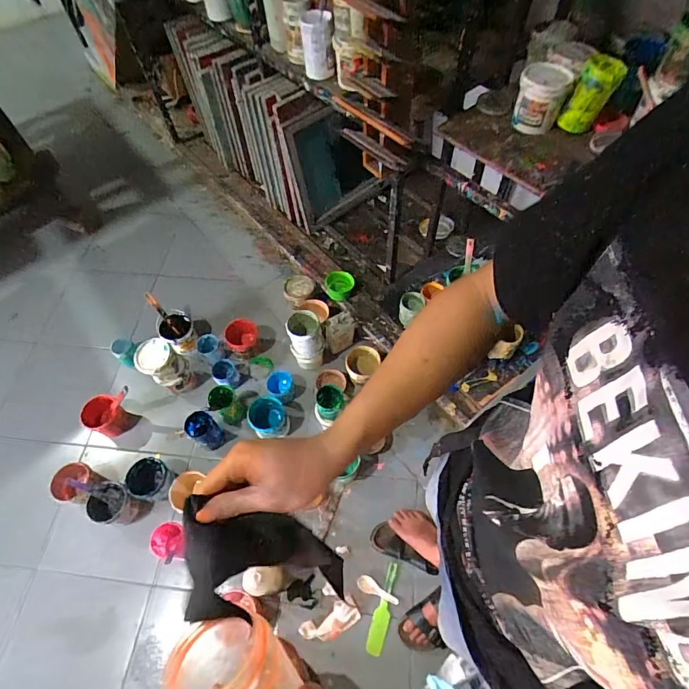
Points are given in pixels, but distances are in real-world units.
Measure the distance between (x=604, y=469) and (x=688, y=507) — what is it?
5.6cm

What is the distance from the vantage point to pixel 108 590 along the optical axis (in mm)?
1277

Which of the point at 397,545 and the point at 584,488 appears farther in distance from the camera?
the point at 397,545

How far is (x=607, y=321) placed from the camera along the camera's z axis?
0.259 m

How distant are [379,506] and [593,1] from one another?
1464 millimetres

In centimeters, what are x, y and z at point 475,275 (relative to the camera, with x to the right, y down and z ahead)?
(13.8, -7.3, 44.6)

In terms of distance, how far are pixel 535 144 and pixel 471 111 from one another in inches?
7.71

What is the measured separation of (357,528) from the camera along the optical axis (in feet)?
4.465

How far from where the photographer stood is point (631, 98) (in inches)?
41.44

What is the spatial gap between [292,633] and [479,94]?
63.80 inches

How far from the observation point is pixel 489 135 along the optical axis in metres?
1.123

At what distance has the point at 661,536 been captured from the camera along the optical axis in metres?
0.204

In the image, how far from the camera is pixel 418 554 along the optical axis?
126.5 cm

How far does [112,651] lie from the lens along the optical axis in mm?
1233

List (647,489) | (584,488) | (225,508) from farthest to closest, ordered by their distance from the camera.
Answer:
(225,508) → (584,488) → (647,489)

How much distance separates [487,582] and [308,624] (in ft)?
3.422

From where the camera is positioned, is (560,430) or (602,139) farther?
(602,139)

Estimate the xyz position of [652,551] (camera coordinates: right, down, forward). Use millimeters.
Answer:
(152, 102, 209)

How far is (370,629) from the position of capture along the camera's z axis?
1.241 m

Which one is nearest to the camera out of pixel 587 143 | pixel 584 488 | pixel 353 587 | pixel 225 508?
pixel 584 488

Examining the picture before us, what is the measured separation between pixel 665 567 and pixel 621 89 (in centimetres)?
121.9

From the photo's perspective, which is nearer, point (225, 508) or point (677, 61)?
point (225, 508)

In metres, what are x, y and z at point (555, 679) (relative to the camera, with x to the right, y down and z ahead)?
(0.172, 0.273, 0.345)
